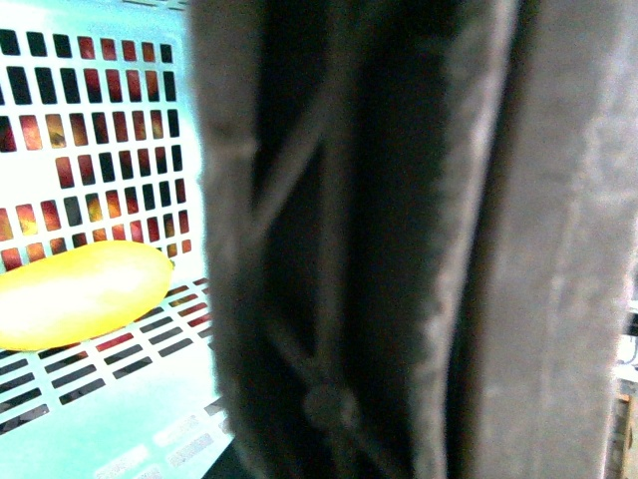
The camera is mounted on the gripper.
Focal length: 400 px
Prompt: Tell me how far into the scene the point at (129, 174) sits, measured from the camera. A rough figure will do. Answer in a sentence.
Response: The depth is 11 inches.

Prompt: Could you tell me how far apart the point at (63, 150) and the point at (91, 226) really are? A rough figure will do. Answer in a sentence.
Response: I get 2 inches.

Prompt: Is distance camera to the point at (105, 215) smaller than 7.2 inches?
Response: no

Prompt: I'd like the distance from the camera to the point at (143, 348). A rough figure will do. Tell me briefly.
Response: Approximately 10 inches.

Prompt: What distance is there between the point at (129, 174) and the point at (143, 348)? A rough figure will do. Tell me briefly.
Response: Roughly 5 inches in a straight line.

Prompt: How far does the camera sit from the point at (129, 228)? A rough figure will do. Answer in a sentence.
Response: That's 12 inches.

